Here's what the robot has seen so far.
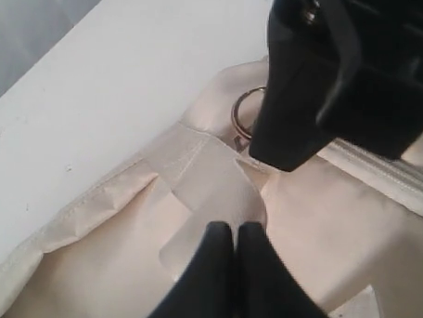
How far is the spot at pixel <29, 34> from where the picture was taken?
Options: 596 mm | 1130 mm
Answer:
596 mm
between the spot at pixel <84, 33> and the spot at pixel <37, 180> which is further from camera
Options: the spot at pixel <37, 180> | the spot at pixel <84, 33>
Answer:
the spot at pixel <84, 33>
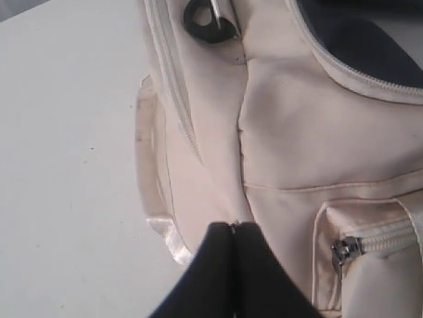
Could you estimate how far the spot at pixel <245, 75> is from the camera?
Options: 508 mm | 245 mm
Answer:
245 mm
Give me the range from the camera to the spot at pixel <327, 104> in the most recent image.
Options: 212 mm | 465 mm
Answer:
212 mm
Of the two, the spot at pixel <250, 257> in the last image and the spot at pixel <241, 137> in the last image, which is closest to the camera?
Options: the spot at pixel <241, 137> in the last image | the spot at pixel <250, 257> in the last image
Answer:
the spot at pixel <250, 257> in the last image
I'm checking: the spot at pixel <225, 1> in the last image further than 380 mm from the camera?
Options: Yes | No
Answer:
No
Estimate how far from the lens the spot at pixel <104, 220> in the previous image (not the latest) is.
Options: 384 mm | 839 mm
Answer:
384 mm
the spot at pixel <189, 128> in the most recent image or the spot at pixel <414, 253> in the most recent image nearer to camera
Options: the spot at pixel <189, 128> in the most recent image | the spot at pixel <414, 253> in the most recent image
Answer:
the spot at pixel <414, 253> in the most recent image
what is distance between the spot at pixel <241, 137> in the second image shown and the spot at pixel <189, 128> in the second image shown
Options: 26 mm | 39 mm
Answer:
39 mm
